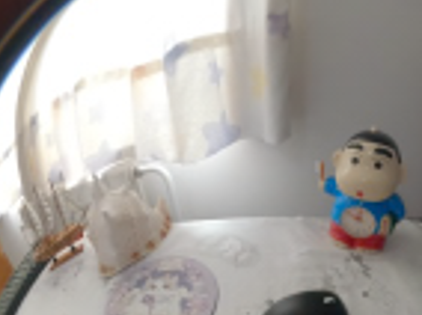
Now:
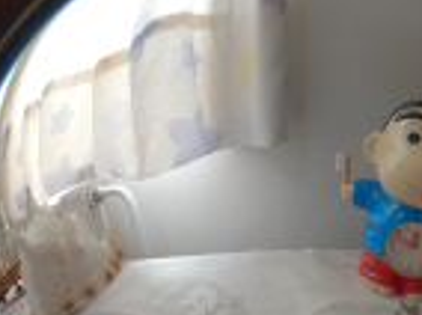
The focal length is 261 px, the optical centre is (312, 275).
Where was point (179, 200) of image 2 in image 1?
[205, 175]
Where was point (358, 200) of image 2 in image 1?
[327, 190]
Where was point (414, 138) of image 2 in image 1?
[355, 160]
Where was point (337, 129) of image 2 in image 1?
[328, 126]
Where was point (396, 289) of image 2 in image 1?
[349, 244]
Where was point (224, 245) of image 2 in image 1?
[239, 209]
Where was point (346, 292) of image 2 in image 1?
[318, 245]
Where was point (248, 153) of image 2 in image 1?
[259, 142]
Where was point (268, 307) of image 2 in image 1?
[272, 251]
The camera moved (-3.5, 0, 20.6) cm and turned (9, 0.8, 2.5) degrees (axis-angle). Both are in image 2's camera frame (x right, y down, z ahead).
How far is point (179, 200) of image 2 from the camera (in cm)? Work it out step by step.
Match in image 1: (205, 175)
Lens distortion: too large to triangulate
Depth ≈ 56.4 cm
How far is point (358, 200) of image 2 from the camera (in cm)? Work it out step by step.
Match in image 1: (327, 190)
Lens distortion: small
Without the rotation = (327, 190) rotated by (-9, -0.8, -2.5) degrees = (320, 233)
Shift in x = 320 - 358 = -38 px
Pixels from centre = 320 - 312 = 8 px
Depth = (focal length × move right - pixels from centre × move ahead) / shift = (261 × (-3.5) - 8 × 20.6) / (-38) = (-913.5 - 164.8) / (-38) = -1078.3 / (-38) = 28.4 cm
